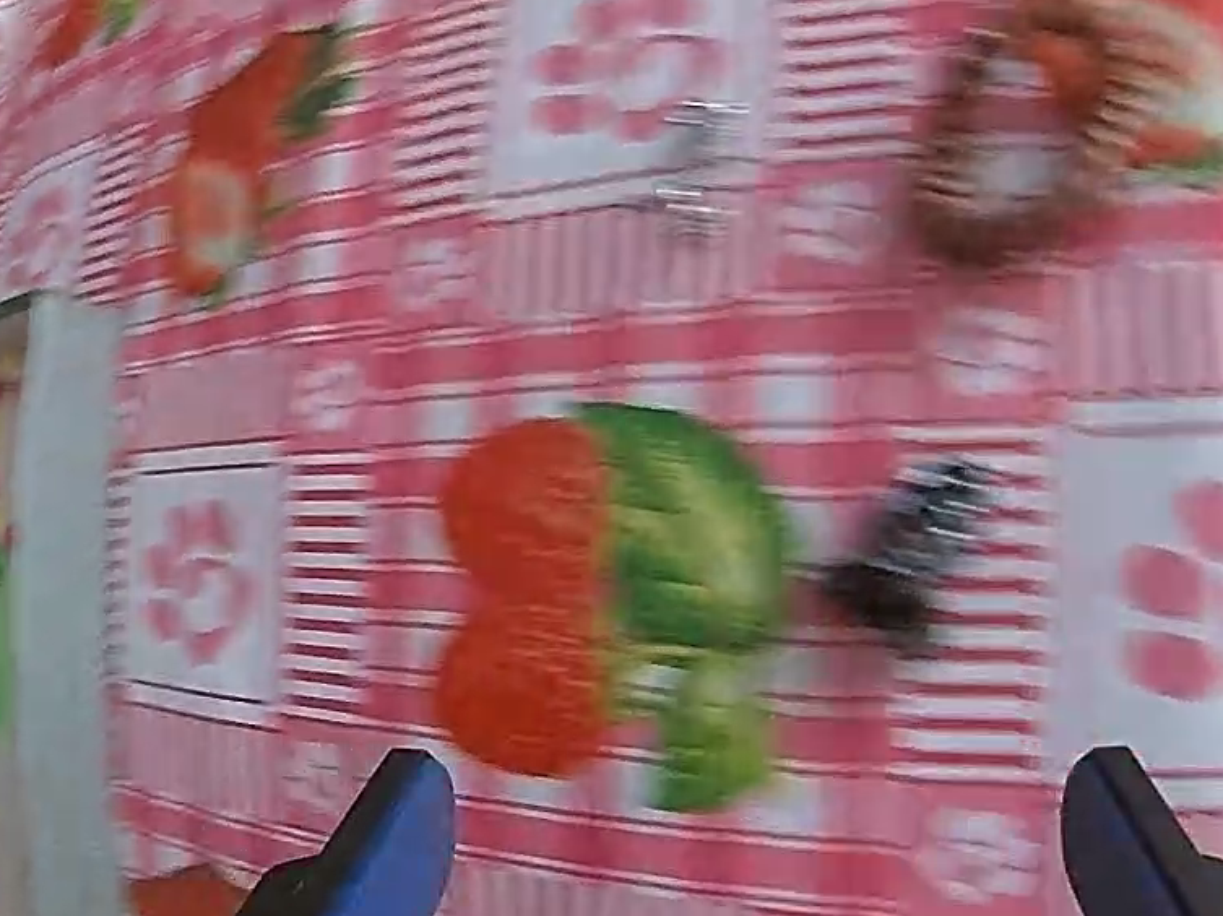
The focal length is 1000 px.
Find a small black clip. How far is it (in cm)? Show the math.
Position in the image: (913, 549)
Edge pixels: (865, 627), (944, 458)
Size in the image = sqrt((944 - 865)^2 + (627 - 458)^2) = 187 px
Actual size: about 3.5 cm
Distance from the camera = focal length * actual size / size in the image = 1000 * 3.5 / 187 = 18.7 cm
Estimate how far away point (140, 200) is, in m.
0.278
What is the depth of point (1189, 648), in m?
0.166
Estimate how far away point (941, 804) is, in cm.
17.9
